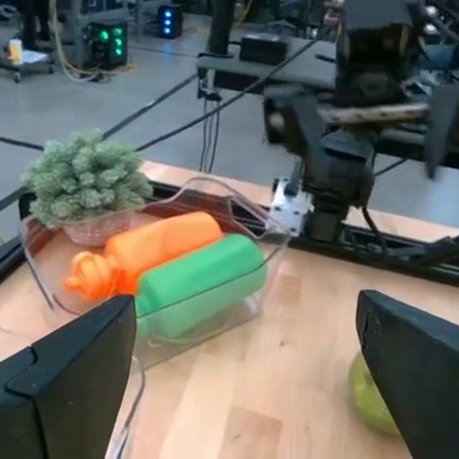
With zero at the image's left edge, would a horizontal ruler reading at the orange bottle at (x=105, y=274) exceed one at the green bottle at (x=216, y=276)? no
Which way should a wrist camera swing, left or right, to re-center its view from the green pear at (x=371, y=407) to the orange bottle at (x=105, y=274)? left
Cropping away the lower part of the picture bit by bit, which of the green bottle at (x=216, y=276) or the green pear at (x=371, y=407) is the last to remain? the green bottle
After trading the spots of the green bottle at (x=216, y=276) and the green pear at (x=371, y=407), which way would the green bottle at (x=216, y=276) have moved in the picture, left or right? right
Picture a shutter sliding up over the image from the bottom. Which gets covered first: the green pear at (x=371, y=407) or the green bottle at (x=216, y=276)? the green pear
